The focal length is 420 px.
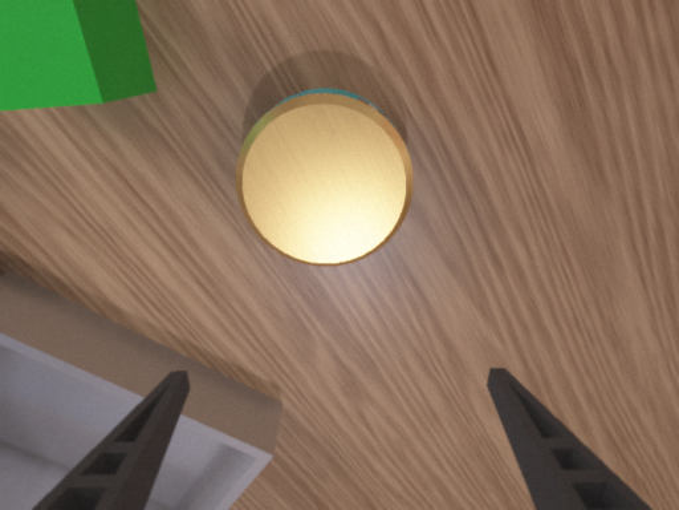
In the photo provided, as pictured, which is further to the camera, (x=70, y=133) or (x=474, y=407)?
(x=474, y=407)

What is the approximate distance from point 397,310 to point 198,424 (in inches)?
5.48

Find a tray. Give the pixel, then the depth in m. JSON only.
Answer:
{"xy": [82, 413], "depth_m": 0.308}

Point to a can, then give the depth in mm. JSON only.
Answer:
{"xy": [324, 178], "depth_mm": 198}

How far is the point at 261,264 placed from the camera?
257 millimetres

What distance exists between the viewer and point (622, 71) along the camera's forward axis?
20.8 cm

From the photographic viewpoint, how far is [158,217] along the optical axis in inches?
9.62

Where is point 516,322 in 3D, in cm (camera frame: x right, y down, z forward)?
(11.4, 4.3, 27.3)

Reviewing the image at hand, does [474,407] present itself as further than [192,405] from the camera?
Yes

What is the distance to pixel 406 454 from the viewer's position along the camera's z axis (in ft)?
1.073

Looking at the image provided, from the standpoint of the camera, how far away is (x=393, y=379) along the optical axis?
0.294 metres

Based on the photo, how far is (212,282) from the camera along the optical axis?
0.263 meters

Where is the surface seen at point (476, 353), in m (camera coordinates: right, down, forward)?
(0.092, 0.066, 0.284)

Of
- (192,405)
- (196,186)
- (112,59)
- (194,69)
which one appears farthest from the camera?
(192,405)

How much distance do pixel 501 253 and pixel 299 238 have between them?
12.3 centimetres

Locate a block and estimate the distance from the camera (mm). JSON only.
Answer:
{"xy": [70, 53], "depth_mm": 159}

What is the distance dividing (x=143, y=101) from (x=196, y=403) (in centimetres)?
17.7

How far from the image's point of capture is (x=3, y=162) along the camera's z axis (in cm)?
23.2

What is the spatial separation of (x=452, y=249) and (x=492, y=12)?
121mm

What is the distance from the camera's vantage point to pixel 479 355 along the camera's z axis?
11.20 inches
